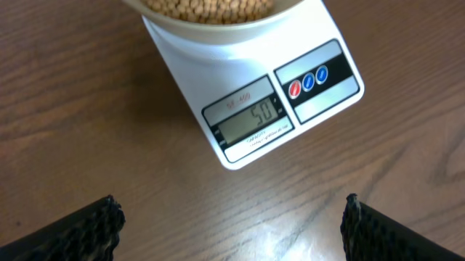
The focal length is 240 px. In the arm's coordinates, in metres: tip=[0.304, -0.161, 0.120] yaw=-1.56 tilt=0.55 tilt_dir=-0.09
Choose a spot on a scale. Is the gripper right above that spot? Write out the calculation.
Scale: at (265, 85)
Where the gripper would land: (224, 179)
Offset right in the picture ~ 0.036 m
Offset up in the picture ~ 0.086 m
Picture right, in the arm's axes = (cos(yaw), sin(yaw)) = (cos(-1.56), sin(-1.56)) = (0.011, -1.000)
Picture up, in the arm's axes = (-sin(yaw), cos(yaw)) = (1.000, 0.011)
Move = offset right * picture right + offset up * picture up = 0.036 * (0.011, -1.000) + 0.086 * (1.000, 0.011) = (0.086, -0.035) m
Target = tip + move = (0.304, -0.161) + (0.086, -0.035) = (0.390, -0.196) m
Length of the move = sqrt(0.086**2 + (-0.035)**2) = 0.093 m
Lined up (within 0.02 m)? 0.093 >= 0.02, so no
